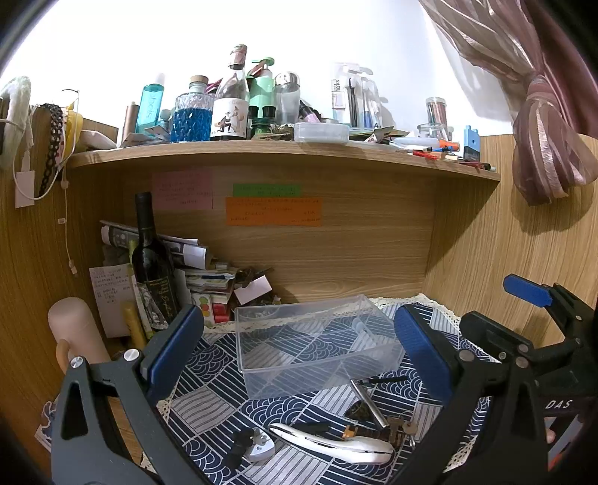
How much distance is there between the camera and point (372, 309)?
409mm

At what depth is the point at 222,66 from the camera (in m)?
0.398

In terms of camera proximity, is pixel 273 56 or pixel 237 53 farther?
pixel 273 56

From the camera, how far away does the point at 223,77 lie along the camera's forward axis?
26.5 cm

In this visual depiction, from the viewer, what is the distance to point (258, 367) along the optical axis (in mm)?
338

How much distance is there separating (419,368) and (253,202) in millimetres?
447

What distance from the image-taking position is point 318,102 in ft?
1.485

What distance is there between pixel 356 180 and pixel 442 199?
24.4 centimetres

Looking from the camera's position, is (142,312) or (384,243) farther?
(384,243)

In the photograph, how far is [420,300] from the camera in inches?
21.19

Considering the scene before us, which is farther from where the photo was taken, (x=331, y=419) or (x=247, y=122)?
(x=247, y=122)

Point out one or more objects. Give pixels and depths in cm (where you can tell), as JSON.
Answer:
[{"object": "blue patterned cloth", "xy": [209, 403], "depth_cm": 25.0}, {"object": "clear plastic divided box", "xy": [318, 345]}, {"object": "black pen", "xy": [385, 379], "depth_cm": 30.6}, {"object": "metal rod", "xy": [368, 403], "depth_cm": 25.5}, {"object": "pink cylinder", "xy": [75, 332]}, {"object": "wooden shelf", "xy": [284, 153], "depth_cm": 26.0}]

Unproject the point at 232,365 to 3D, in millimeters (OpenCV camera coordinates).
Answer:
(-111, 207, 332)

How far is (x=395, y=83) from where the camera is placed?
0.461 m

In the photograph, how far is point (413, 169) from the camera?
357 mm

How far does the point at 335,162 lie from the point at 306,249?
0.238m

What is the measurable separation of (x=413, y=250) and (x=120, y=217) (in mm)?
734

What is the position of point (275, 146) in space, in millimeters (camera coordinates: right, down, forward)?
(-28, -111, 253)
